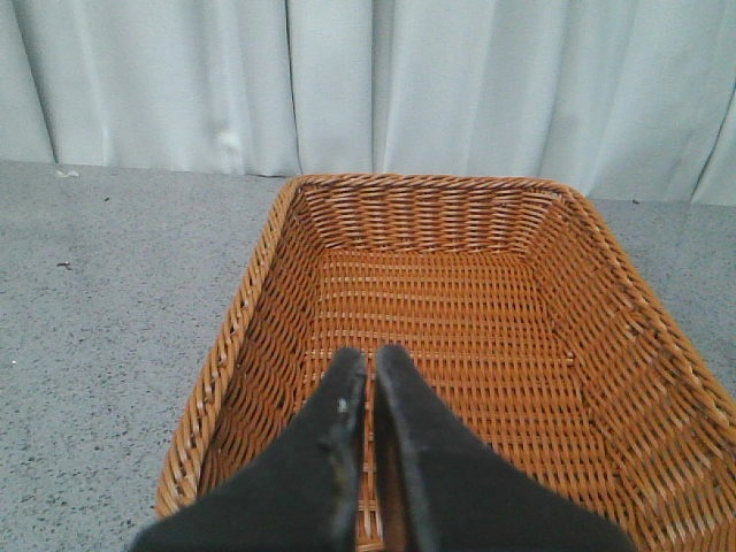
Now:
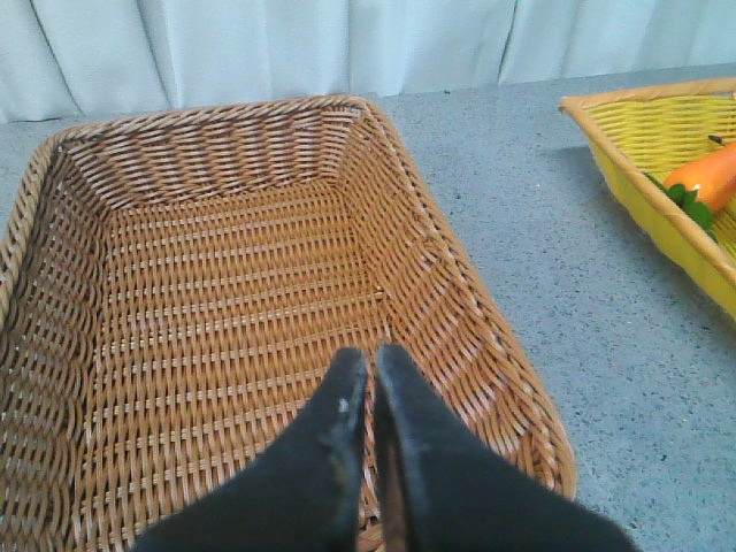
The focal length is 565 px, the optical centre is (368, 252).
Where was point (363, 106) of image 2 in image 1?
[566, 190]
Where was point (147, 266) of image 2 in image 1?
[353, 295]
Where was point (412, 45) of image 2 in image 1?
[607, 153]
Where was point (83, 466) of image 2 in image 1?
hidden
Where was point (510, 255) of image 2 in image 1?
[708, 357]
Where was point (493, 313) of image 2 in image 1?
[712, 382]
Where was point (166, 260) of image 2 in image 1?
[368, 294]
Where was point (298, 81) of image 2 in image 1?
[491, 172]
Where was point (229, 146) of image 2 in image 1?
[433, 210]
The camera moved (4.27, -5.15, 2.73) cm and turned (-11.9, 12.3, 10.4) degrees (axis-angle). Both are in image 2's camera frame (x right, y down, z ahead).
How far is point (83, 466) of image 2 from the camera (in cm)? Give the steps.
Same point in image 1: hidden, so can't triangulate
Estimated depth ~ 26.9 cm
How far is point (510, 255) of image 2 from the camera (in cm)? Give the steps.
Same point in image 1: (708, 357)
Lens distortion: small
Without the rotation = (708, 357) rotated by (11.9, -12.3, -10.4) degrees = (560, 188)
Shift in y = 188 - 255 = -67 px
Pixels from centre = 188 - 252 = -64 px
Depth = (focal length * move down - pixels from centre * move ahead) / shift = (565 * (-5.15) - (-64) * 2.73) / (-67) = (-2909.75 - (-174.72)) / (-67) = -2735.03 / (-67) = 40.8 cm
